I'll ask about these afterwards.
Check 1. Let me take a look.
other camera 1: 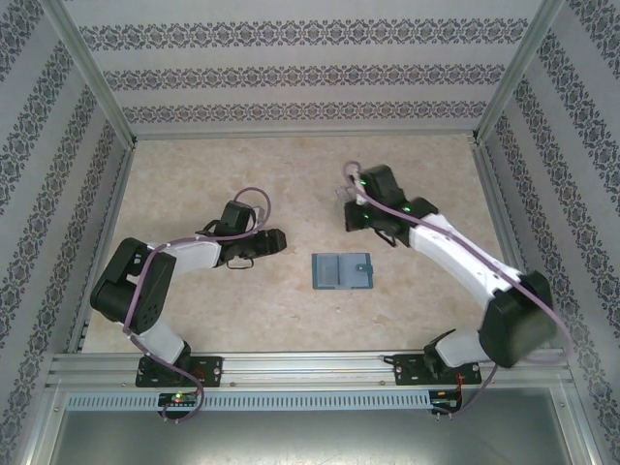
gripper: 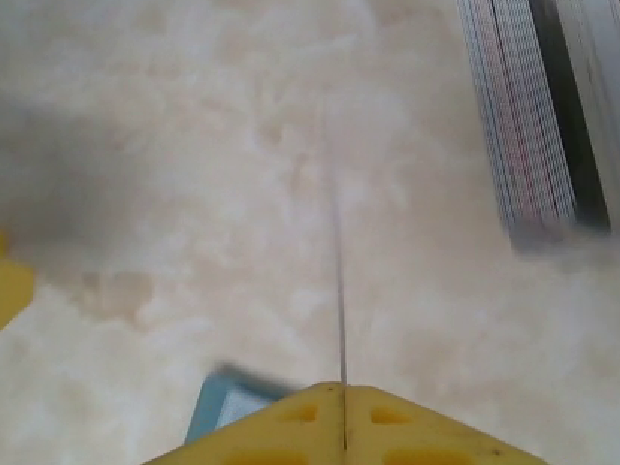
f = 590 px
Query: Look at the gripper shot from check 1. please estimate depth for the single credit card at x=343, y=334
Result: approx. 0.262 metres
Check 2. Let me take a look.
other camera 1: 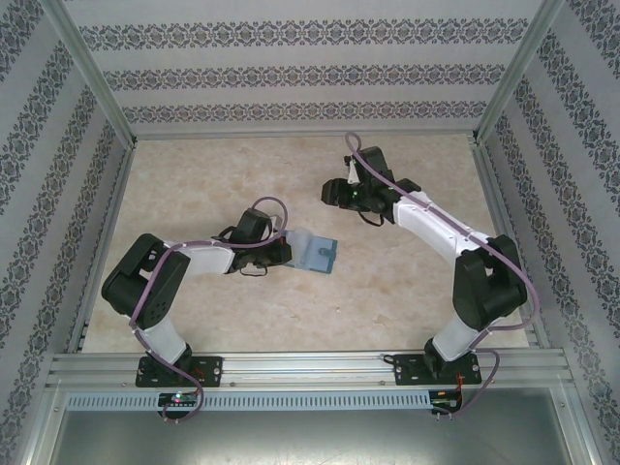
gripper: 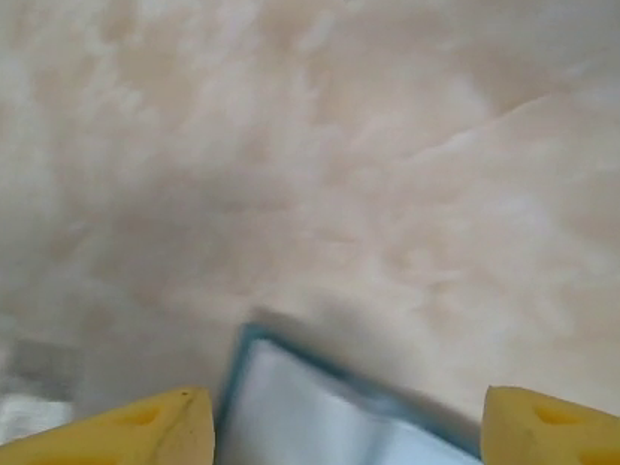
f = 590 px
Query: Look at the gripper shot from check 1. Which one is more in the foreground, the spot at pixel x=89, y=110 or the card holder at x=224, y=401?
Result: the card holder at x=224, y=401
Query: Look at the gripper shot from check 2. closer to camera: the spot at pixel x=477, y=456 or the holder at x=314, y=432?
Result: the spot at pixel x=477, y=456
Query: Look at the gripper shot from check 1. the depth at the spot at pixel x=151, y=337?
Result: approx. 0.285 metres
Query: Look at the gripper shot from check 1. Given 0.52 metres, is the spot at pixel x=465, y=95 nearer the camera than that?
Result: yes
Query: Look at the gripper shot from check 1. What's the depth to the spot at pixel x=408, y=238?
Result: approx. 0.261 metres
